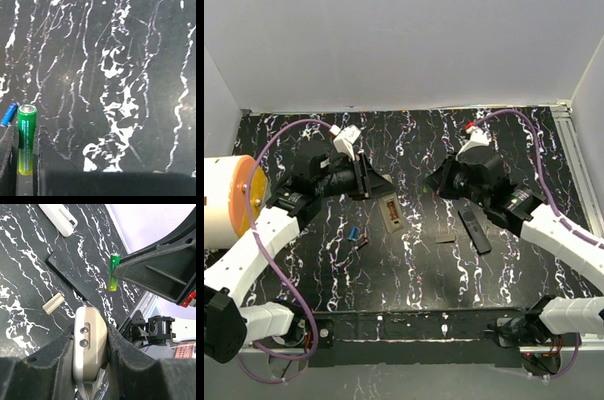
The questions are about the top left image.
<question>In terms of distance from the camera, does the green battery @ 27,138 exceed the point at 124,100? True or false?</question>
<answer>False</answer>
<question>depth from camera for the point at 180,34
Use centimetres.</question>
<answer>35.5 cm or so.</answer>
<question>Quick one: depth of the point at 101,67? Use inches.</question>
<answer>Depth: 15.2 in.</answer>
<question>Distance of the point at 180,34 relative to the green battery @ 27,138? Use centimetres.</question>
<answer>Somewhere around 27.6 cm.</answer>
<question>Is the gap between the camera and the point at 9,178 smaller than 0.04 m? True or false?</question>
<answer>False</answer>
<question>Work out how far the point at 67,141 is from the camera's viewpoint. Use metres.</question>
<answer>Approximately 0.389 m.</answer>
